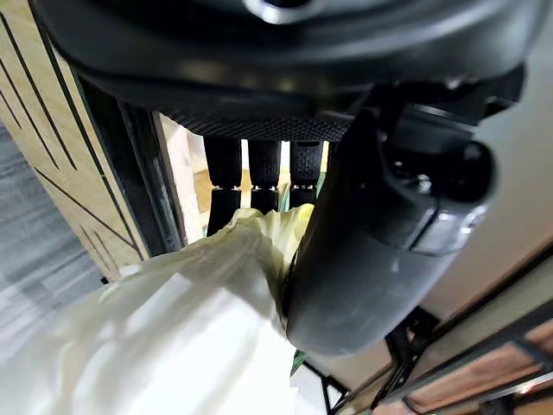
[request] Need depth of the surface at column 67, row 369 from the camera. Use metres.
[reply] 0.067 m
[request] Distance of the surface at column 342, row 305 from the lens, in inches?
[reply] 2.6 in
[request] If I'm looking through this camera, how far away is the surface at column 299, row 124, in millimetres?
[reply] 91 mm
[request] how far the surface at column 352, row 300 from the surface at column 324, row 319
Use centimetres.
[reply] 1.4 cm
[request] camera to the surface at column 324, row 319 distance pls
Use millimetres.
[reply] 72 mm
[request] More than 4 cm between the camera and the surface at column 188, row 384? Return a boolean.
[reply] true
